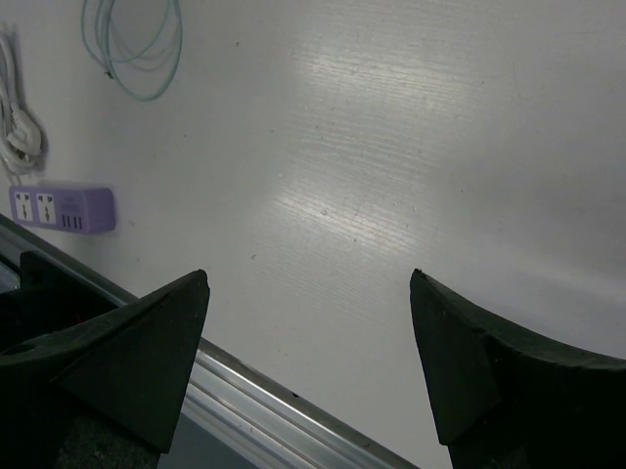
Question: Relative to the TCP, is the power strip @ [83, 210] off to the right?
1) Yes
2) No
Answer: 2)

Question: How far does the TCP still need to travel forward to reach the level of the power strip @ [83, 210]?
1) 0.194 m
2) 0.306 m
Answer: 1)

